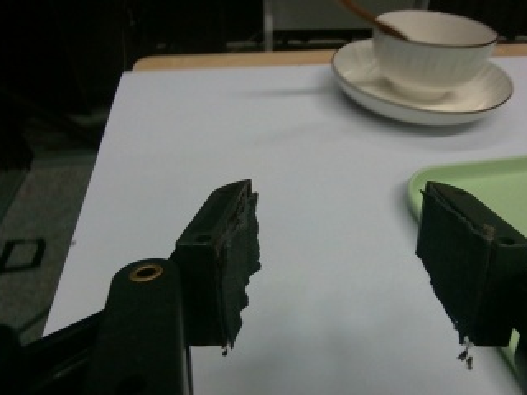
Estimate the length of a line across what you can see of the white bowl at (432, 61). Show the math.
True span ≈ 10.0 cm
Opposite edges: (375, 45), (483, 66)
Span in the image = √((483 - 375)² + (66 - 45)²) = 110 px
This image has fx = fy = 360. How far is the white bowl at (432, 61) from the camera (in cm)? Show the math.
Depth = focal length · true span / span in the image = 360 · 10.0 / 110 = 32.7 cm
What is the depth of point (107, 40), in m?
1.25
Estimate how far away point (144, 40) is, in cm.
169.6
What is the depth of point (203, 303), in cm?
7.5
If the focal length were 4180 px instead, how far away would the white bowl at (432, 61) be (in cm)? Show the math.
Depth = focal length · true span / span in the image = 4180 · 10.0 / 110 = 380.0 cm
